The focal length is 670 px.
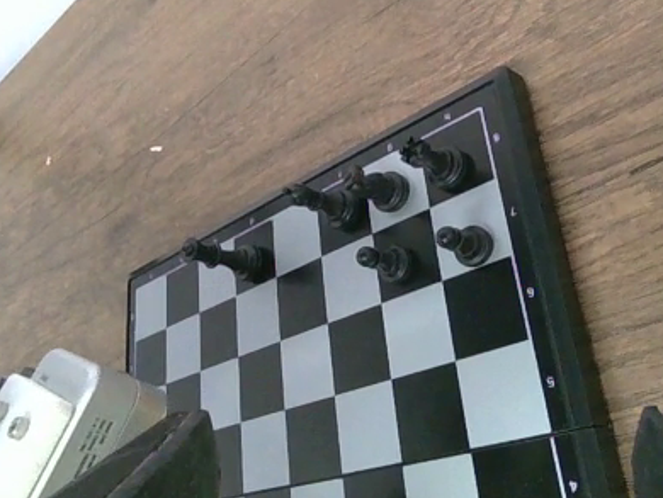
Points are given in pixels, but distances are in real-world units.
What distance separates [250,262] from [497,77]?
15.1 cm

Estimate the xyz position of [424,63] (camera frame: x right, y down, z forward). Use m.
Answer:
(0.045, -0.089, 0.312)

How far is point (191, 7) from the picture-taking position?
1.611 feet

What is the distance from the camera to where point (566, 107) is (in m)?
0.251

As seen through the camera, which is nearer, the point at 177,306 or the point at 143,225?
the point at 177,306

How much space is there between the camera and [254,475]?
31.3 cm

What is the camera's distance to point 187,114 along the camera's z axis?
0.460m

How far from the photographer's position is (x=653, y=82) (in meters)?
0.227

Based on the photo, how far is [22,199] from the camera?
63.8cm

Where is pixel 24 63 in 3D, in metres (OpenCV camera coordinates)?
(-0.317, -0.194, 0.720)

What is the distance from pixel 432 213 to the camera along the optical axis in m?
0.269

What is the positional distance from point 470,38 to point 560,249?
11.5 centimetres

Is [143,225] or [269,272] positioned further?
[143,225]

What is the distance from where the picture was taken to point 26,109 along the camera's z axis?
0.685 metres

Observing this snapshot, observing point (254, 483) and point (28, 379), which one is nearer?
point (28, 379)

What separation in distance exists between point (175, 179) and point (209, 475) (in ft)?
1.208

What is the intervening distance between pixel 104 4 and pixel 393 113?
39.9 centimetres
